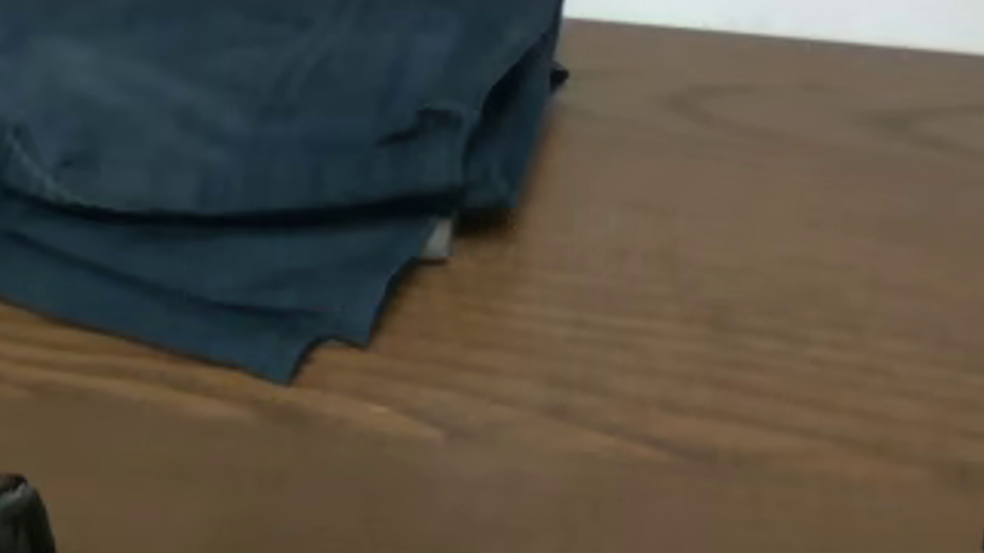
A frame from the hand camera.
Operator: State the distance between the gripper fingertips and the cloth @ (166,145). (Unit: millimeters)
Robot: 299 millimeters
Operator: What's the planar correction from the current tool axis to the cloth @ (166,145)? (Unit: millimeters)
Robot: left 130 millimeters / down 78 millimeters
